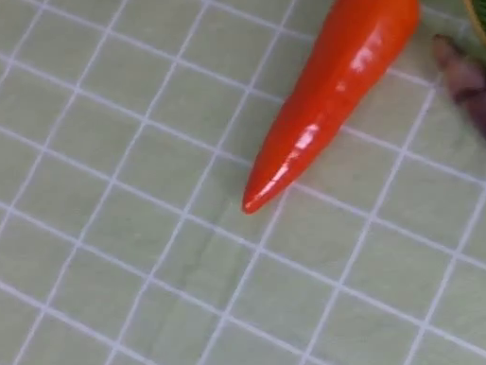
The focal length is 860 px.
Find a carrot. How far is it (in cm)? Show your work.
Location: (371, 23)
Edges: (314, 43), (377, 80)
Apparent size = √((377 − 314)² + (80 − 43)²) = 73 px
Real size ≈ 3.7 cm
Distance = focal length × real size ÷ apparent size = 860 × 3.7 ÷ 73 = 43.6 cm
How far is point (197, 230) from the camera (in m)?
0.462
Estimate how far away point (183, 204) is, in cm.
46.7
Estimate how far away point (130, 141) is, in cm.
48.3
